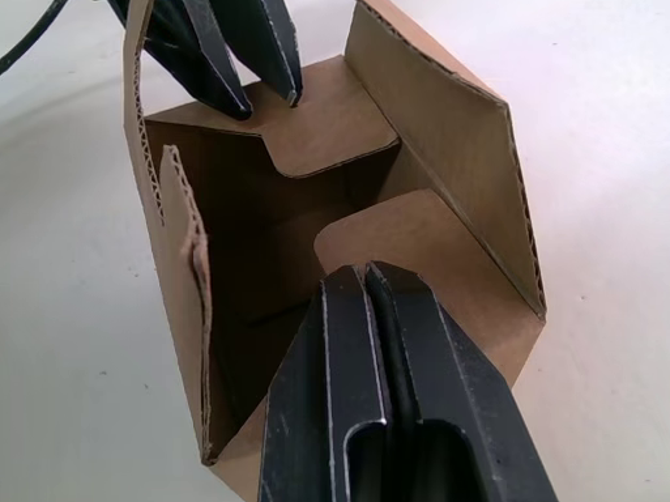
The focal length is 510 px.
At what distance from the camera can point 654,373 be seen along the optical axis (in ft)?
0.461

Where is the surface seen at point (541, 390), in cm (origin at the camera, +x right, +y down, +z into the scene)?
(5.7, 3.9, 14.2)

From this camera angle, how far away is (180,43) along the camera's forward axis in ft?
0.412

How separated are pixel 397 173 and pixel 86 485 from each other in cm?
12.6

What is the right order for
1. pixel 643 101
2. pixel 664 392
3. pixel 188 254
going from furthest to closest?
pixel 643 101 → pixel 664 392 → pixel 188 254

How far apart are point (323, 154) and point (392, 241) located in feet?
0.117

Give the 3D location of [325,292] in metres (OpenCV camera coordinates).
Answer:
(-0.002, 0.007, 0.089)

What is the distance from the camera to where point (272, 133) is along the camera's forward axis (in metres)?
0.136

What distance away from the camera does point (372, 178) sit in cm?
15.4

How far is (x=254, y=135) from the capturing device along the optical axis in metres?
0.137

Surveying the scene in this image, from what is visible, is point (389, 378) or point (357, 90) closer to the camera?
point (389, 378)

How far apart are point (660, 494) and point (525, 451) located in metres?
0.094

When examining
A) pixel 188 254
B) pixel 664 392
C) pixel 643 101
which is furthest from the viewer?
pixel 643 101

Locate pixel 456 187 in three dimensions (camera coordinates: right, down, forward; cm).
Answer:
(2.7, -1.4, 11.4)

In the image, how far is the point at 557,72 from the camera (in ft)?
0.732

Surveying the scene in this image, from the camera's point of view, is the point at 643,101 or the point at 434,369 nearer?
the point at 434,369

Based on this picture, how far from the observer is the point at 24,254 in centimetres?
19.9

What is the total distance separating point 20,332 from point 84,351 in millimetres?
29

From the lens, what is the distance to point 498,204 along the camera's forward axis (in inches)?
4.08

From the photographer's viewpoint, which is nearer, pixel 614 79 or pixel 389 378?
pixel 389 378

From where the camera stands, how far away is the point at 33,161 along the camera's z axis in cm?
23.1
